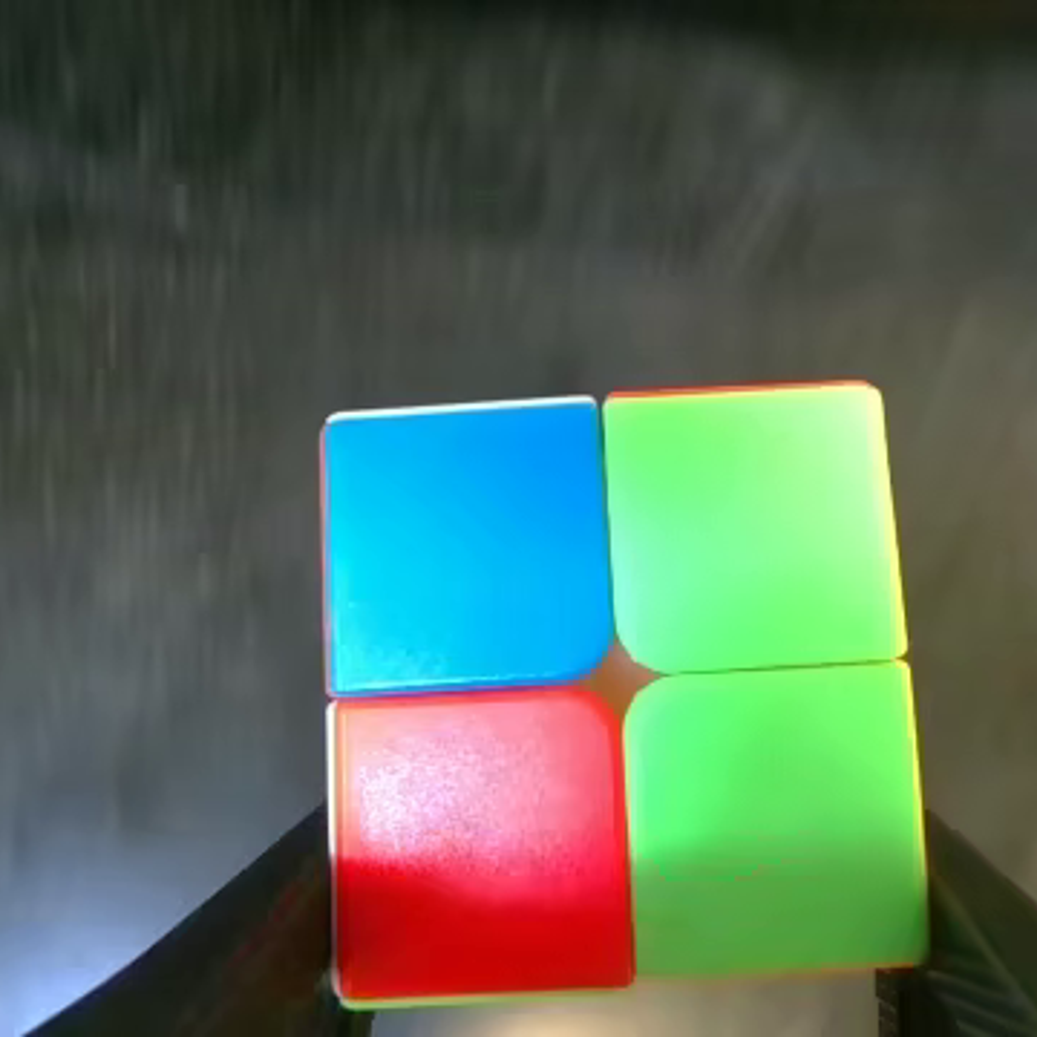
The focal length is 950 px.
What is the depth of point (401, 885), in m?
0.076
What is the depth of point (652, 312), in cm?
23.4
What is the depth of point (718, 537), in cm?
8.1
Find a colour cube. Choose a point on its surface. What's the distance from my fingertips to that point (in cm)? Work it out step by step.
Where the fingertips would meet: pixel (635, 861), depth ~ 9.7 cm
Colour cube: pixel (609, 825), depth ~ 7.7 cm
Ahead = object depth - fingertip depth = 7.7 - 9.7 = -2.0 cm
Right of the fingertips ~ -0.2 cm
Down from the fingertips ~ -1.0 cm
Straight-line distance = sqrt(ahead**2 + right**2 + down**2) = sqrt((-2.0)**2 + (-0.2)**2 + (-1.0)**2) = 2.2 cm
